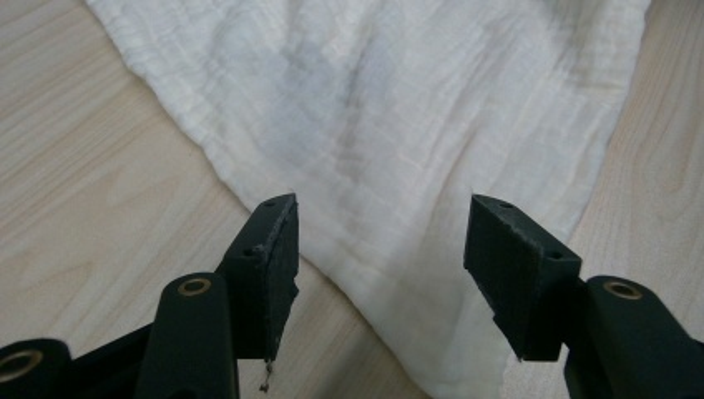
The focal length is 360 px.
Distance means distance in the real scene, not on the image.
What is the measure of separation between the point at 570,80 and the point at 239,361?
0.19m

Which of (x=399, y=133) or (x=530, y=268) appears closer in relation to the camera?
(x=530, y=268)

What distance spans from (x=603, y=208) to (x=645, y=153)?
37 mm

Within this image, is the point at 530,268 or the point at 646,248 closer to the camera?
the point at 530,268

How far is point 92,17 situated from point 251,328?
19.5 cm

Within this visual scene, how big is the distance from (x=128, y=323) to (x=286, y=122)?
95 mm

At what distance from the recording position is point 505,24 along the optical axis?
18.6 cm

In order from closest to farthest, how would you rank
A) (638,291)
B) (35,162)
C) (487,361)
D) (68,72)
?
(638,291), (487,361), (35,162), (68,72)

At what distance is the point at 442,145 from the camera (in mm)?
152

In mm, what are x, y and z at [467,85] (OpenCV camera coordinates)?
(55, -53, 167)

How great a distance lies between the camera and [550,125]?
0.16m

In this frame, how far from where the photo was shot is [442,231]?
0.14 m

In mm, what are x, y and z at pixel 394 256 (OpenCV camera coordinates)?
(16, 21, 131)

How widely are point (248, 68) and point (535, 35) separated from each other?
0.14 m

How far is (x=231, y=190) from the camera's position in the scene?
0.14 meters

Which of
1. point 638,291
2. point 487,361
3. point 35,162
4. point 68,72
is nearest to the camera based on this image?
point 638,291

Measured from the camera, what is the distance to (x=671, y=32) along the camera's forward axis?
187 millimetres

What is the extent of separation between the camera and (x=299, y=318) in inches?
4.75

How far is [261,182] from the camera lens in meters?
0.14

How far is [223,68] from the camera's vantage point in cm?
16.7

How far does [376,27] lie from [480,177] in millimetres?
95

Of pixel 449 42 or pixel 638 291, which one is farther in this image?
pixel 449 42

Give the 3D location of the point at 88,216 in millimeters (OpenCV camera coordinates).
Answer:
(-98, 7, 134)
